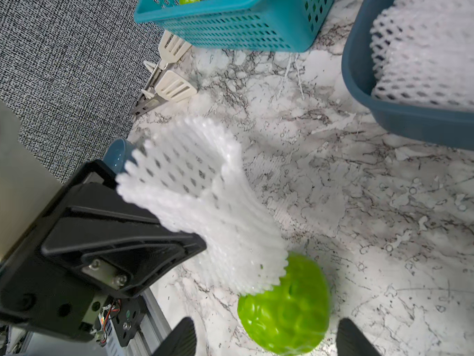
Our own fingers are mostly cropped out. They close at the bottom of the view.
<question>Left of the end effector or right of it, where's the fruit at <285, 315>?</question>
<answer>right</answer>
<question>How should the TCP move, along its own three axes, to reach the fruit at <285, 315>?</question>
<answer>right by 1.0 cm, down by 5.0 cm and forward by 4.9 cm</answer>
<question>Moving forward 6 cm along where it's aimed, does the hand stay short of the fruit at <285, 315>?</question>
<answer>no</answer>
